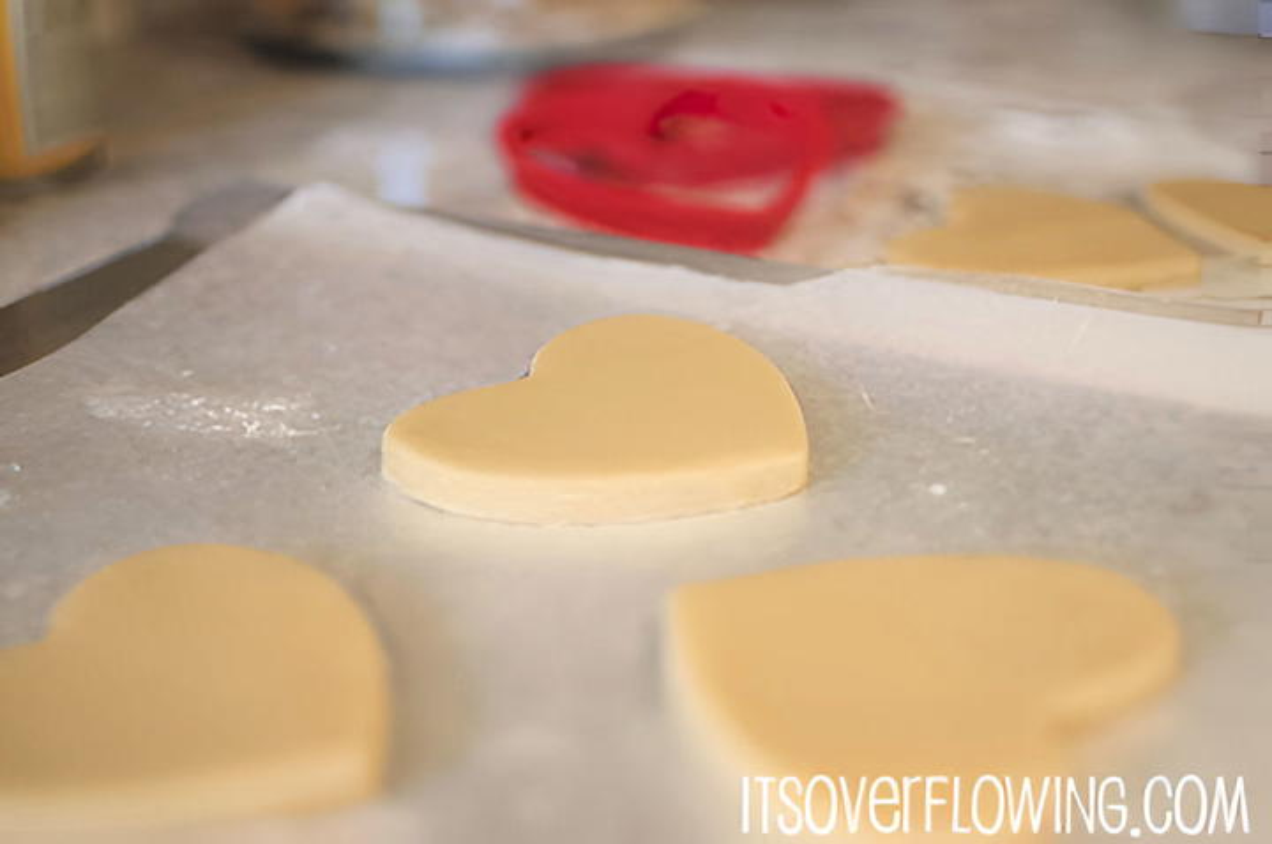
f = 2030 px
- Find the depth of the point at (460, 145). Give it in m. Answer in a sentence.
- The point at (460, 145) has a depth from the camera of 0.559 metres.
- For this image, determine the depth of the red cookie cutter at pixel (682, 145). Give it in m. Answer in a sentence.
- The red cookie cutter at pixel (682, 145) is at a depth of 0.532 metres.
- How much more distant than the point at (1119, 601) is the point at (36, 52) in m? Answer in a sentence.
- The difference in camera distance, the point at (36, 52) minus the point at (1119, 601), is 0.137 metres.
